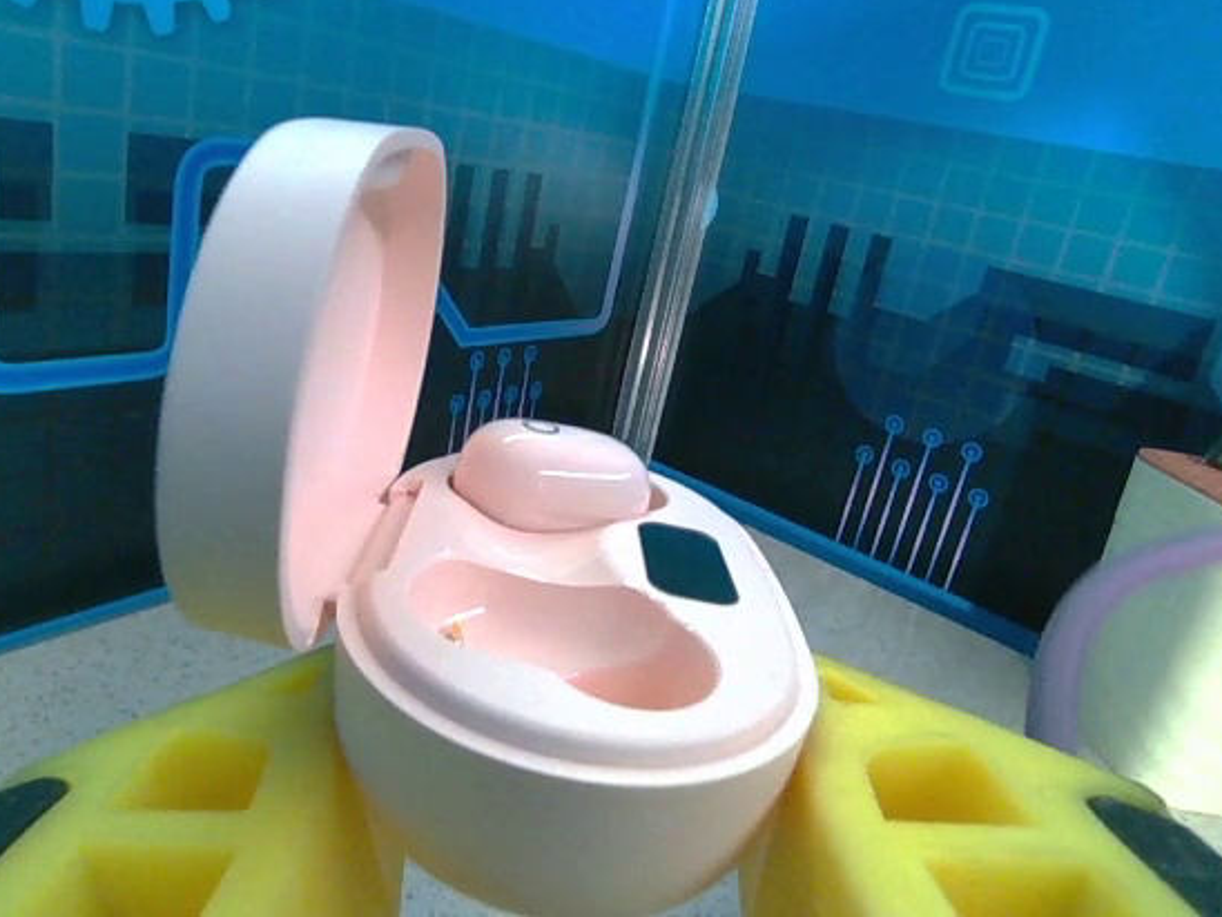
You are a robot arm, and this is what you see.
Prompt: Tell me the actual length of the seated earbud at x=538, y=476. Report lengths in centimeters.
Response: Lengthwise, the seated earbud at x=538, y=476 comes in at around 2.0 cm.

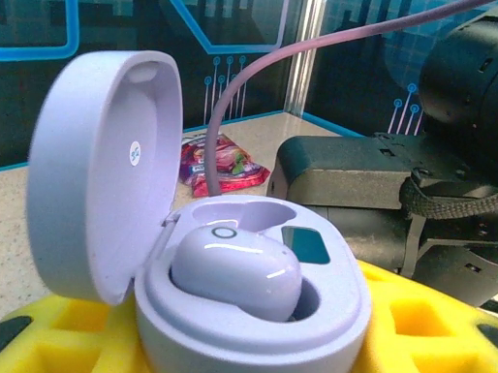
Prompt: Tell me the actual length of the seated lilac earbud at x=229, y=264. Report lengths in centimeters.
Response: Lengthwise, the seated lilac earbud at x=229, y=264 comes in at around 2.0 cm.

